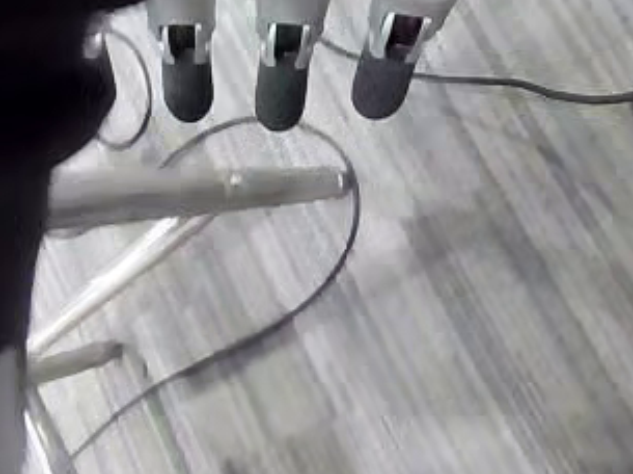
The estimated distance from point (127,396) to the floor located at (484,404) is 0.44 m.
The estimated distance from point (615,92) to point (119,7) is 0.60 m.
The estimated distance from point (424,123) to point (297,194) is 0.14 m.
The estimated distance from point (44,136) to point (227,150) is 0.68 m.
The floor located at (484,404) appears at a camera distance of 0.64 m.
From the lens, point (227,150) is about 0.73 m away.
